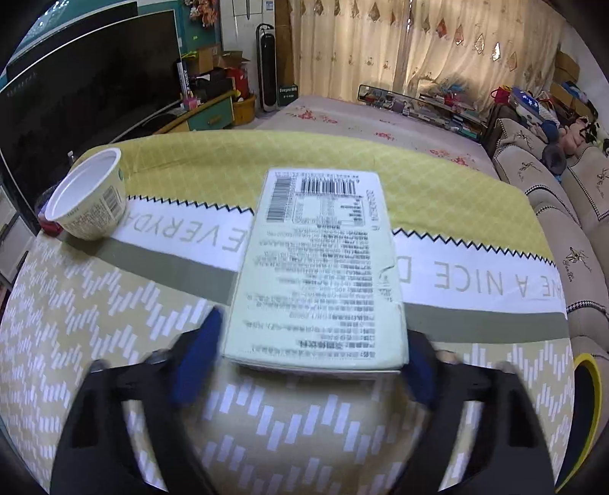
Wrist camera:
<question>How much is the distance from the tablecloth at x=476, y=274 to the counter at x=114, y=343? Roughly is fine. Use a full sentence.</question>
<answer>As the crow flies, the tablecloth at x=476, y=274 to the counter at x=114, y=343 is 10 in.</answer>
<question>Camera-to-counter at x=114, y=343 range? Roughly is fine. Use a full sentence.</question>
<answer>The distance between the lens and the counter at x=114, y=343 is 4 in.</answer>
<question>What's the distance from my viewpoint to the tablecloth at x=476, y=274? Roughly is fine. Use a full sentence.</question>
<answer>Relative to the camera, the tablecloth at x=476, y=274 sits at a depth of 5 in.</answer>
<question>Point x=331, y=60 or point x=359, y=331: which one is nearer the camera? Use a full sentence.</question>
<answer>Comparing point x=331, y=60 and point x=359, y=331, the smaller distance from the camera belongs to point x=359, y=331.</answer>
